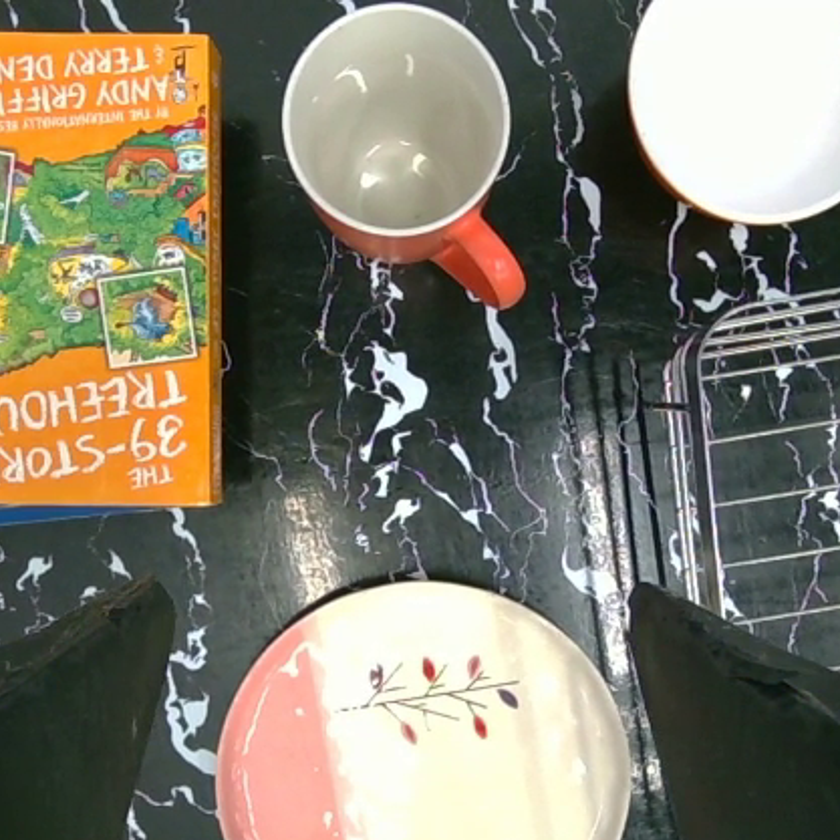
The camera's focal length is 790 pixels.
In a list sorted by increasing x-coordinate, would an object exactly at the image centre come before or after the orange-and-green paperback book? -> after
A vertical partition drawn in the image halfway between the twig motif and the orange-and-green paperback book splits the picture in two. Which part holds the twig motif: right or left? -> right
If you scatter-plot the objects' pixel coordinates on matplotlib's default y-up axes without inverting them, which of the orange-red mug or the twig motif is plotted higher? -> the twig motif
